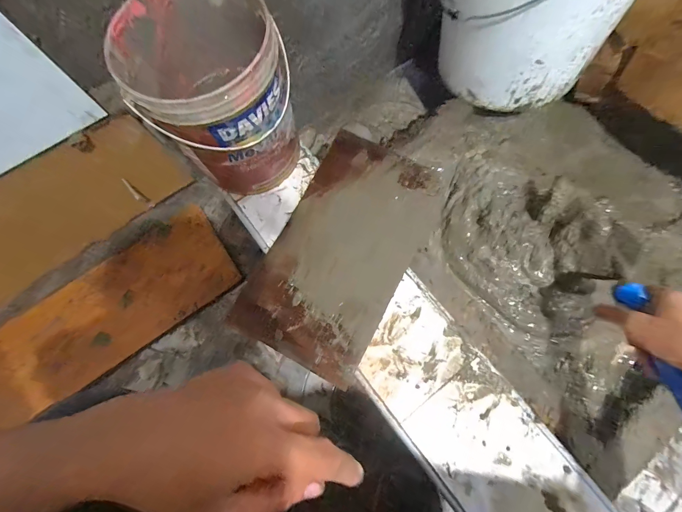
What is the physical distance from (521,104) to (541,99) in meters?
0.033

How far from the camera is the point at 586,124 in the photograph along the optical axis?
0.647 m

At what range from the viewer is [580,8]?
1.308ft

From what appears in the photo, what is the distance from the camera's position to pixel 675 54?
1.546 ft

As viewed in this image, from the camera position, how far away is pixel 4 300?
61.8cm

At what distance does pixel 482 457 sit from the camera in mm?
400

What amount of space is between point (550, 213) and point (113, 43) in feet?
2.022

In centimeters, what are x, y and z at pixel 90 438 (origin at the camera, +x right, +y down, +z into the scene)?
(-16.7, 12.1, 20.8)

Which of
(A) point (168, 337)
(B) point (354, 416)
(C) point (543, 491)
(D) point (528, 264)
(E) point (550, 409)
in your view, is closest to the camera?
(C) point (543, 491)

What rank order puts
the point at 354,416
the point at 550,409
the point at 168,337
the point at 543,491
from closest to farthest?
the point at 543,491
the point at 550,409
the point at 354,416
the point at 168,337

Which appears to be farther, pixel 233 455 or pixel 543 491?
pixel 543 491

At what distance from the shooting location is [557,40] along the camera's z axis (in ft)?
1.428

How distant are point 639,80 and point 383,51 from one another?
0.452m

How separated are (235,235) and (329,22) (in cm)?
42.8

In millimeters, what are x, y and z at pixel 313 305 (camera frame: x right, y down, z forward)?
(-39, 71, 450)

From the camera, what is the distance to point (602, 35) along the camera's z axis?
17.65 inches

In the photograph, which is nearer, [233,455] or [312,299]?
[233,455]

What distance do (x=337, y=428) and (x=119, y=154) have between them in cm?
58.8

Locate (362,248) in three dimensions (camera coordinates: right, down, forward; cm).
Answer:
(3.2, -1.1, 47.4)

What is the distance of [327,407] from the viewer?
22.78 inches

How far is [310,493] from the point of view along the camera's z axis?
0.207m

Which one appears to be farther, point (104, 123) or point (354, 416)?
point (354, 416)

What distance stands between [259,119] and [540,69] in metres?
0.435
